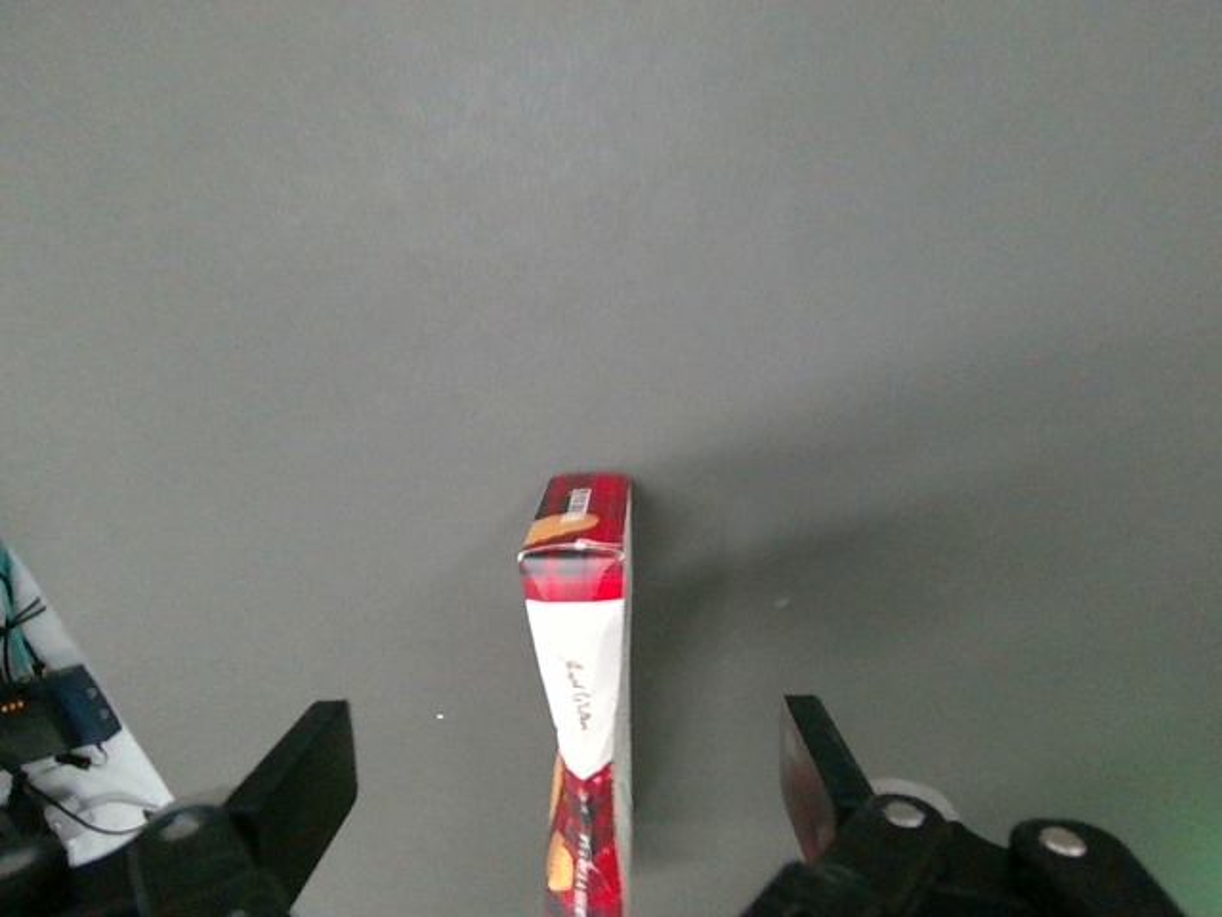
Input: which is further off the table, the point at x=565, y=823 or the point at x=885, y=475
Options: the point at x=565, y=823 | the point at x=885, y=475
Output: the point at x=565, y=823
